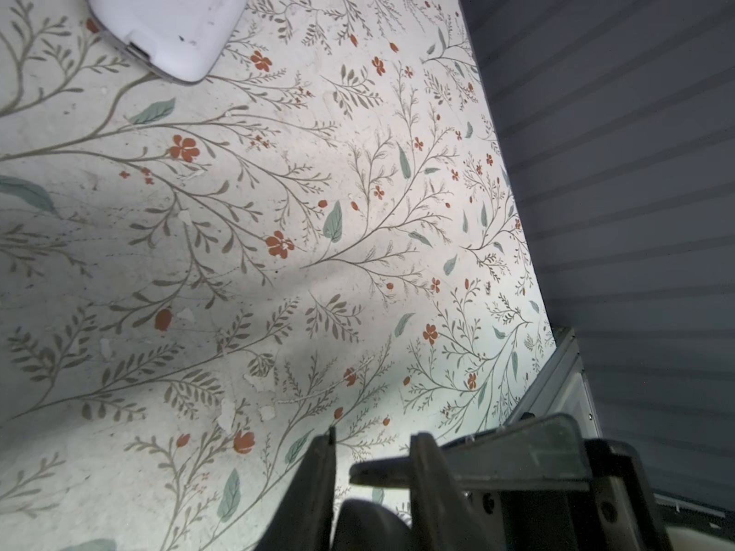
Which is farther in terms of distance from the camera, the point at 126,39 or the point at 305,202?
the point at 305,202

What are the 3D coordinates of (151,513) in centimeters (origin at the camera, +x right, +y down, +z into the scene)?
(-10.4, 10.8, 14.9)

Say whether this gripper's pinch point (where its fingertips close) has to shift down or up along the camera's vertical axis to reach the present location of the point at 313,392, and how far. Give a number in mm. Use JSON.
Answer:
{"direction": "down", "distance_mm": 24}

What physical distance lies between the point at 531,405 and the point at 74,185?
18.42 inches

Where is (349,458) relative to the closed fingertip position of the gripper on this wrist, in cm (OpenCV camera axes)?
(-1.3, 7.3, 12.6)

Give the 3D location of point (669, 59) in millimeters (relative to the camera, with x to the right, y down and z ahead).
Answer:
(353, -237, 359)

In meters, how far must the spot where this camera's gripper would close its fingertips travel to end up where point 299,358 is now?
0.121

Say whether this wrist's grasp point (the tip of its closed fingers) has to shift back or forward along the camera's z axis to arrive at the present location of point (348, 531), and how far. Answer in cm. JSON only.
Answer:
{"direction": "back", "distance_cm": 3.5}

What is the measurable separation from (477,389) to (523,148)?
1.211ft

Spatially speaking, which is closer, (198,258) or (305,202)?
(198,258)

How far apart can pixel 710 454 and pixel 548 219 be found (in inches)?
14.94

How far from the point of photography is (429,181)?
32.4cm

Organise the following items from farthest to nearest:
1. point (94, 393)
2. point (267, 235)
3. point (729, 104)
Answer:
point (729, 104), point (267, 235), point (94, 393)

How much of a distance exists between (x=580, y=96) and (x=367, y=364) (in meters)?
0.456

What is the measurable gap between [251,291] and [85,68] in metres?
0.135

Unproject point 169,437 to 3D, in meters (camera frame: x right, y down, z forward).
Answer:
(-0.101, 0.078, 0.158)

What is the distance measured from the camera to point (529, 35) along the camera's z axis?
0.446m

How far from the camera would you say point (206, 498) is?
0.539ft

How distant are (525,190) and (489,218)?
0.167 metres

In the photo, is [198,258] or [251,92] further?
[251,92]

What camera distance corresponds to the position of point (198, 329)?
173mm

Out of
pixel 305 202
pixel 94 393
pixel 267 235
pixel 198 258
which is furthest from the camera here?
pixel 305 202

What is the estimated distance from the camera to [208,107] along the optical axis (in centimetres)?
19.3

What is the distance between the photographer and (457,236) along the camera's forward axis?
1.121 feet

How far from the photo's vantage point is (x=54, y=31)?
0.152 metres

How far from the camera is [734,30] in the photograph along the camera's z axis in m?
0.322

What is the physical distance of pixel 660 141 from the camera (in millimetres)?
381
